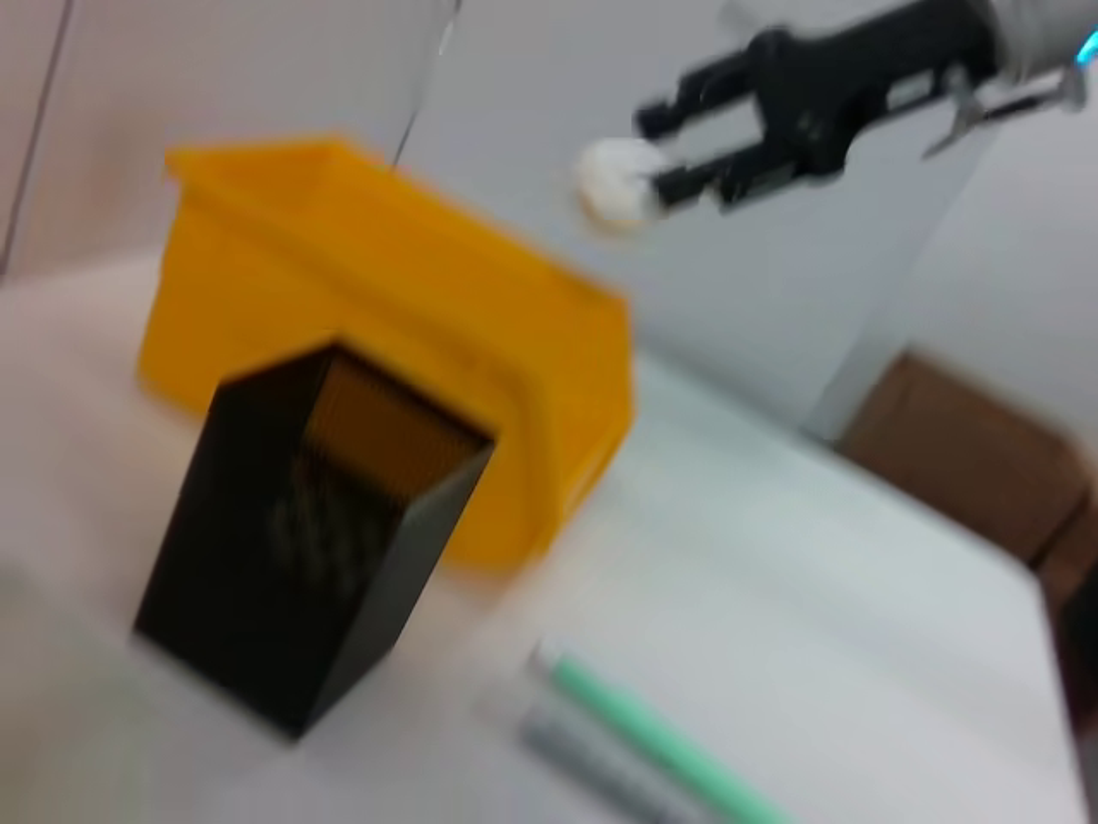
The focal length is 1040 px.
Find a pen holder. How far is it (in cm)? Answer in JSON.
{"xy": [311, 517], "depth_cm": 32.2}
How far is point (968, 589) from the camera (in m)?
0.72
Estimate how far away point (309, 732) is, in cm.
36.1
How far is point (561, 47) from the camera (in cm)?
80.3
